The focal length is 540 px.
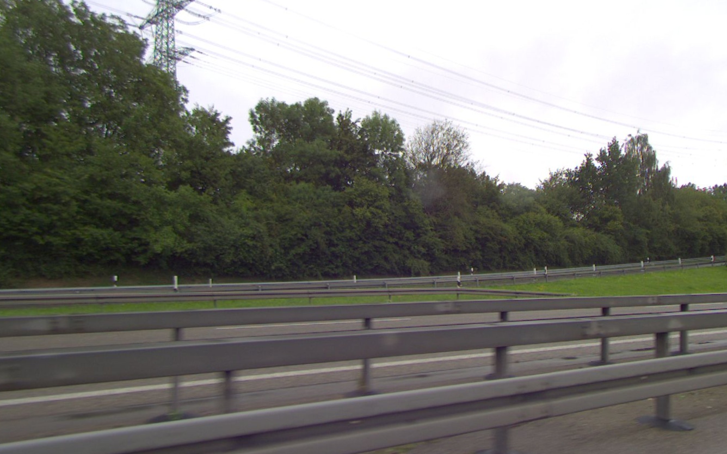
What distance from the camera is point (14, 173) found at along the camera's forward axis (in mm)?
30592

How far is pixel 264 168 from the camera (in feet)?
142

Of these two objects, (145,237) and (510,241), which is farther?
(510,241)

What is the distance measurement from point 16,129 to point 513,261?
42.9 meters

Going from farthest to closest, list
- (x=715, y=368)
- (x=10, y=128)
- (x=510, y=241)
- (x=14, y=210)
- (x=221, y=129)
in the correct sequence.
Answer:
1. (x=510, y=241)
2. (x=221, y=129)
3. (x=10, y=128)
4. (x=14, y=210)
5. (x=715, y=368)

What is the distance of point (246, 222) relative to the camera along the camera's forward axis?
37952mm

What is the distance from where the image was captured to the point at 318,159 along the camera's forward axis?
4705 centimetres

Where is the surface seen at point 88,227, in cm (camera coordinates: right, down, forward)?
(-1558, 6, 3173)

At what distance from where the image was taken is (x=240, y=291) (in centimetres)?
2214

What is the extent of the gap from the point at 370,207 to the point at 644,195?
4649 centimetres

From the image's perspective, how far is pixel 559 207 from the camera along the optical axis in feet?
216

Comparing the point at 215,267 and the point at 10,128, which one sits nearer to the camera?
the point at 10,128

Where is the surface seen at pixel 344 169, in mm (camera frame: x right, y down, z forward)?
(-1479, -4559, 45104)

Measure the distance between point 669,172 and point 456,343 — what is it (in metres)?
83.4

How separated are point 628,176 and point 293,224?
4931 cm

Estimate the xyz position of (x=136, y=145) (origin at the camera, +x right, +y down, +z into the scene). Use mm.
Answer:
(-14640, -5029, 36190)

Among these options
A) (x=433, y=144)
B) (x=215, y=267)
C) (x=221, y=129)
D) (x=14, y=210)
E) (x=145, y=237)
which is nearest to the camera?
(x=14, y=210)

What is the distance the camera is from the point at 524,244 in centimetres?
5625

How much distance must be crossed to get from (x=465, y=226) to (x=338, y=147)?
1423 centimetres

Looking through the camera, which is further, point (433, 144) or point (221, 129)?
point (433, 144)

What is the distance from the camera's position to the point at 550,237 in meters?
58.7

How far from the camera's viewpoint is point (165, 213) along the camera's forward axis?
111ft

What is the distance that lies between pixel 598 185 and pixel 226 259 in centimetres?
5985
